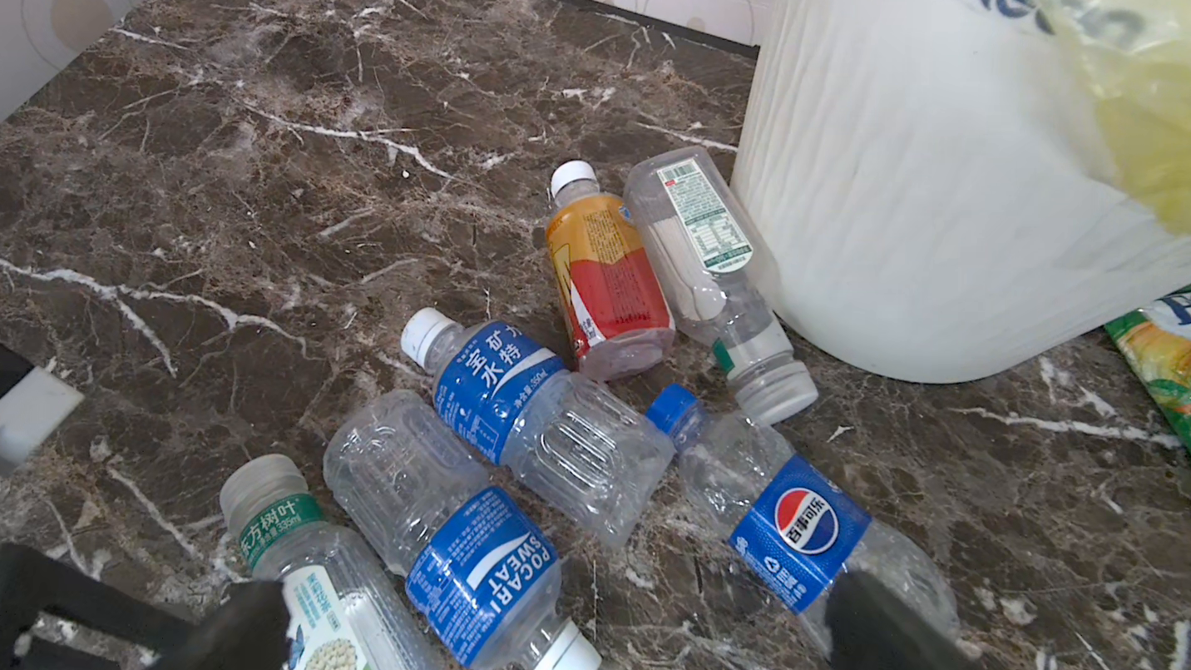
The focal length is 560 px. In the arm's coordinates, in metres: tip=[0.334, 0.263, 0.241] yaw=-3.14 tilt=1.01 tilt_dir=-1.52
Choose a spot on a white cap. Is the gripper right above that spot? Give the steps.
White cap: pixel (567, 667)
Where the gripper would land: (579, 628)
Offset right in the picture ≈ -0.005 m
Offset up in the picture ≈ -0.015 m
Picture right, in the arm's axes = (cos(yaw), sin(yaw)) = (cos(-3.14), sin(-3.14)) = (-1.000, -0.002)
Picture up, in the arm's axes = (-sin(yaw), cos(yaw)) = (0.002, -1.000)
Move = offset right × picture right + offset up × picture up = -0.005 × (-1.000, -0.002) + (-0.015) × (0.002, -1.000) = (0.005, 0.015) m
Goal = tip + move = (0.334, 0.263) + (0.005, 0.015) = (0.339, 0.278) m
Distance to move = √(0.005² + 0.015²) = 0.016 m
Lined up (within 0.02 m)? 0.016 < 0.02, so yes
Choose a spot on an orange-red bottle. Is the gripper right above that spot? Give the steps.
Orange-red bottle: pixel (617, 314)
Where the gripper would land: (579, 628)
Offset right in the picture ≈ 0.024 m
Offset up in the picture ≈ 0.138 m
Picture right, in the arm's axes = (cos(yaw), sin(yaw)) = (cos(-3.14), sin(-3.14)) = (-1.000, -0.002)
Picture up, in the arm's axes = (-sin(yaw), cos(yaw)) = (0.002, -1.000)
Move = offset right × picture right + offset up × picture up = 0.024 × (-1.000, -0.002) + 0.138 × (0.002, -1.000) = (-0.024, -0.138) m
Goal = tip + move = (0.334, 0.263) + (-0.024, -0.138) = (0.310, 0.125) m
Distance to move = √((-0.024)² + (-0.138)²) = 0.140 m
Lined up (within 0.02 m)? 0.140 ≥ 0.02, so no
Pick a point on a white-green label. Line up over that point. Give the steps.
White-green label: pixel (722, 247)
Where the gripper would land: (579, 628)
Offset right in the picture ≈ 0.086 m
Offset up in the picture ≈ 0.175 m
Picture right, in the arm's axes = (cos(yaw), sin(yaw)) = (cos(-3.14), sin(-3.14)) = (-1.000, -0.002)
Picture up, in the arm's axes = (-sin(yaw), cos(yaw)) = (0.002, -1.000)
Move = offset right × picture right + offset up × picture up = 0.086 × (-1.000, -0.002) + 0.175 × (0.002, -1.000) = (-0.086, -0.175) m
Goal = tip + move = (0.334, 0.263) + (-0.086, -0.175) = (0.248, 0.088) m
Distance to move = √((-0.086)² + (-0.175)²) = 0.195 m
Lined up to begin with (within 0.02 m)? 0.195 ≥ 0.02, so no
